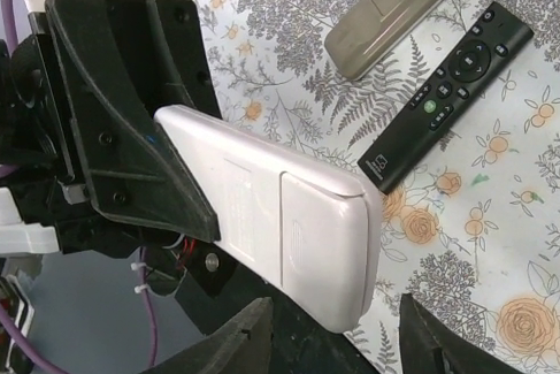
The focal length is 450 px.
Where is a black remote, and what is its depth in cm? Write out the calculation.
Position in the image: (449, 79)
Edge pixels: (424, 82), (462, 114)
Apparent size = √((462 − 424)² + (114 − 82)²) = 50 px
Actual size ≈ 3.7 cm
Depth = focal length × actual size / apparent size = 450 × 3.7 / 50 = 33.3 cm
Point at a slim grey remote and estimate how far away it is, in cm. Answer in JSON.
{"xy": [391, 16], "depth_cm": 34.4}
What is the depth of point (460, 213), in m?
0.334
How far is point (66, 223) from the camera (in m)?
0.363
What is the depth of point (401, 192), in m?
0.361
